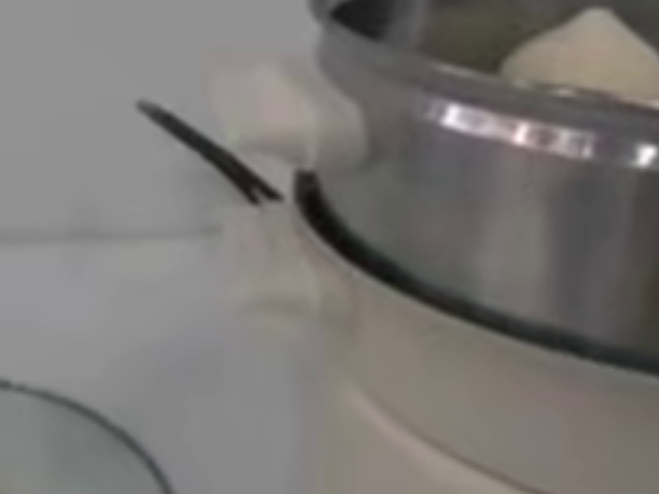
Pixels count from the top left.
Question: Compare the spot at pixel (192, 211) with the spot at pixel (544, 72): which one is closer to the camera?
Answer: spot at pixel (544, 72)

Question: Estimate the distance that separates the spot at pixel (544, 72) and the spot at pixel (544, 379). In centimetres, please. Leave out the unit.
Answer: 17.3

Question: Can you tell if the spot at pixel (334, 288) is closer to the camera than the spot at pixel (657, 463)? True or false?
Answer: False.

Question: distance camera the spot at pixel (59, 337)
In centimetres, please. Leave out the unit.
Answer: 59.2

